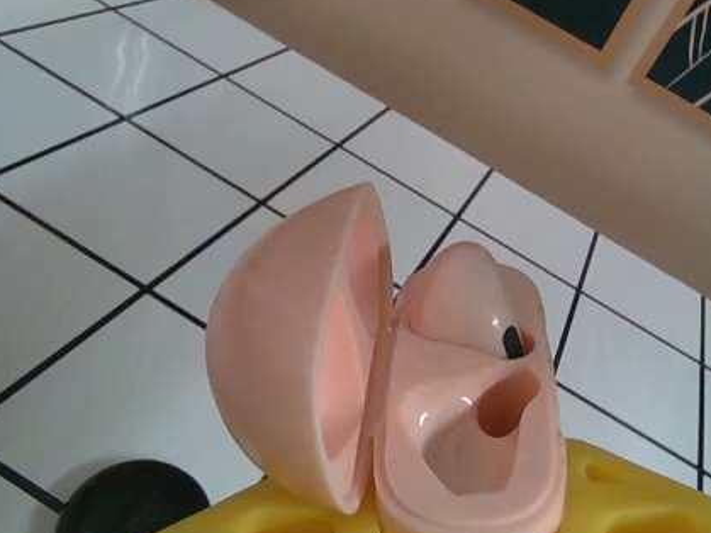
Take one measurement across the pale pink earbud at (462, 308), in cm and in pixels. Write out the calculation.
True size ≈ 1.3 cm
Edges: (409, 326), (506, 294)
Apparent size = √((506 - 409)² + (326 - 294)²) = 102 px
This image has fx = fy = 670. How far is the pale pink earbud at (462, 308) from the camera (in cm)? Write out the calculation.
Distance = focal length · true size / apparent size = 670 · 1.3 / 102 = 8.5 cm
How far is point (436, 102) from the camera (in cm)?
61.3
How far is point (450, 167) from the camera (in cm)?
53.1
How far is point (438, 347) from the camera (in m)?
0.083
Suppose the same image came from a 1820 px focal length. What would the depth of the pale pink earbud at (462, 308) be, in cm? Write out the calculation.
Distance = focal length · true size / apparent size = 1820 · 1.3 / 102 = 23.2 cm
